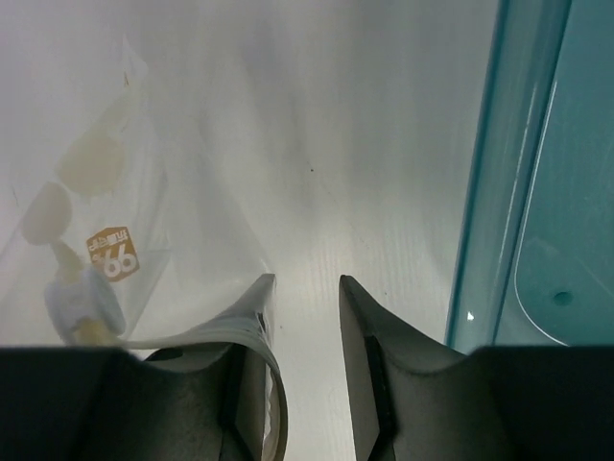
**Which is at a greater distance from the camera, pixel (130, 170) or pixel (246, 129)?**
Pixel (130, 170) is further away.

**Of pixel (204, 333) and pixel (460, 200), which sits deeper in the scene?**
pixel (460, 200)

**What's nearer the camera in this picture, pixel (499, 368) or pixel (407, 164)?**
Pixel (499, 368) is closer.

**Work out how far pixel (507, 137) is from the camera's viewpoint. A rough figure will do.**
The depth is 17 centimeters.

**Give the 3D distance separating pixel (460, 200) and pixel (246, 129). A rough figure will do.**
Estimated: 12 centimeters.

